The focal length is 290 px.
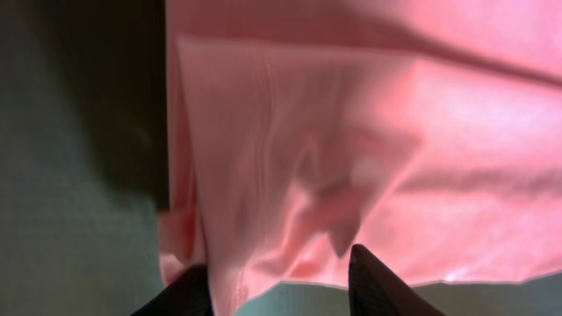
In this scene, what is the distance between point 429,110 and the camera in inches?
4.05

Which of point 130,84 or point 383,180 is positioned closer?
point 130,84

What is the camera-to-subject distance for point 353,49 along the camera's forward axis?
0.09 meters

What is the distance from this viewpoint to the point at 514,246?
14.9 cm

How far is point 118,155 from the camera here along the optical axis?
0.09 metres

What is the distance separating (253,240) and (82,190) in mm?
58

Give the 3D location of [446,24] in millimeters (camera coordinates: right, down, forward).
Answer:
(52, -43, 91)

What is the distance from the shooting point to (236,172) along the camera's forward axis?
95mm

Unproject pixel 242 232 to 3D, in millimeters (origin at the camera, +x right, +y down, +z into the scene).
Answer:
(-15, 26, 102)

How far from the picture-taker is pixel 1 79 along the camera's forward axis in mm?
71

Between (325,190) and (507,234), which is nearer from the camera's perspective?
(325,190)

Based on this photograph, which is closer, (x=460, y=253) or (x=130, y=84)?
(x=130, y=84)

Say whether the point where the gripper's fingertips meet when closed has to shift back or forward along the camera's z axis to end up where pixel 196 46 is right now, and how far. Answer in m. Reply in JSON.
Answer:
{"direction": "back", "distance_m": 0.018}

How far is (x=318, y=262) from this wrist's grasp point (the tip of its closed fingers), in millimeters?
33

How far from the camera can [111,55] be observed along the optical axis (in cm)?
7.5

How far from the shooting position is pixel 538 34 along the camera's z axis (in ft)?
0.33

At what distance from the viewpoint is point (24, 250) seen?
93mm

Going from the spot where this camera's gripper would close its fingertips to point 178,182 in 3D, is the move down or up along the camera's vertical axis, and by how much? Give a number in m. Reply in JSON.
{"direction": "up", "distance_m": 0.026}

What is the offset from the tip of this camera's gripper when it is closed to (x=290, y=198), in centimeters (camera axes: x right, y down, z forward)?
(0.3, -1.9, 0.8)

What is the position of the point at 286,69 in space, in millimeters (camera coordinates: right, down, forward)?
(1, -27, 86)

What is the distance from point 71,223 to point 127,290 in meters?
0.04

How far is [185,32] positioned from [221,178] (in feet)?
0.15

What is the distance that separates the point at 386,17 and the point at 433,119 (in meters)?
0.04

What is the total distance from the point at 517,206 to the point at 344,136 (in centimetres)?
10.4

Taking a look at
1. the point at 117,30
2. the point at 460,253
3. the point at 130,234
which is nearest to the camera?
the point at 117,30

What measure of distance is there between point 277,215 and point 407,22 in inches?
3.02

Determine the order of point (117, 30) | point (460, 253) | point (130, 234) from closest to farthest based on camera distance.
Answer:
point (117, 30) → point (130, 234) → point (460, 253)
